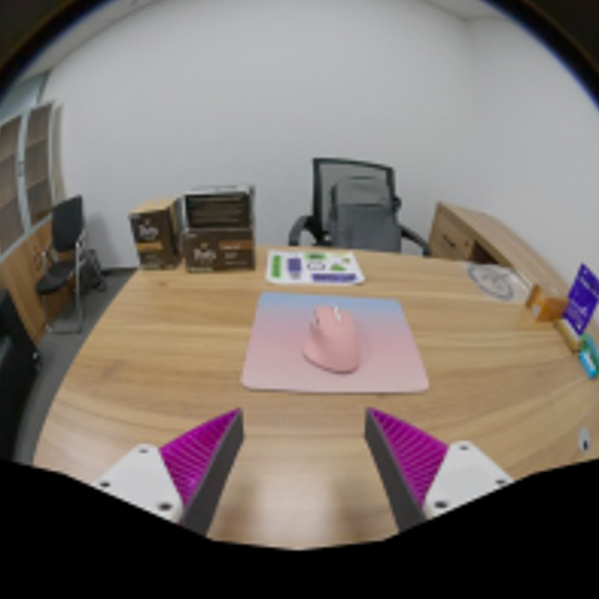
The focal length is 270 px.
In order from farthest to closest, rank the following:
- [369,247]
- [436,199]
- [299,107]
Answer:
[436,199], [299,107], [369,247]

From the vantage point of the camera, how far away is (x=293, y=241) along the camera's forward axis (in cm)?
104.6

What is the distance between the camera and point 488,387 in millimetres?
322

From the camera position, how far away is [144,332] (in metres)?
0.391

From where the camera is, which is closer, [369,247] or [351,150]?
[369,247]

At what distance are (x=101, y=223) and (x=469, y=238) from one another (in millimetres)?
2437

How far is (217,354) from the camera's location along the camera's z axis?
368mm

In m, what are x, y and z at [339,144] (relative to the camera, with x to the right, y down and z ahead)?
(0.241, -0.950, 1.417)

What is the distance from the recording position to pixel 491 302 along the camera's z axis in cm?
51.1

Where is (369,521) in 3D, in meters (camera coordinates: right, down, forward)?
(0.071, 0.222, 0.188)

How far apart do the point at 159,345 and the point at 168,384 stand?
0.083m

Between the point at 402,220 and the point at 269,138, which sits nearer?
the point at 269,138

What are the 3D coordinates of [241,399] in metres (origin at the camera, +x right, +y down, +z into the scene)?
(-0.072, 0.124, 0.310)

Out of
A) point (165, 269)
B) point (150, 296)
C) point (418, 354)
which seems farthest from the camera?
point (165, 269)

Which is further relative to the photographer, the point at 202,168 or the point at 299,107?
the point at 202,168

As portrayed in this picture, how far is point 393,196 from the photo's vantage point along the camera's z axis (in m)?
1.180

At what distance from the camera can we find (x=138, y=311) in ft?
1.419

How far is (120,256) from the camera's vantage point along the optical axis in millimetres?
1788

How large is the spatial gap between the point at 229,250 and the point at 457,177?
5.710ft

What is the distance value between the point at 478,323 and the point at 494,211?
70.44 inches

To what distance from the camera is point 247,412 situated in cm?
29.6

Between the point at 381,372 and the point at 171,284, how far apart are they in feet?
1.419

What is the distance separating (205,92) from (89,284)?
168.9 centimetres
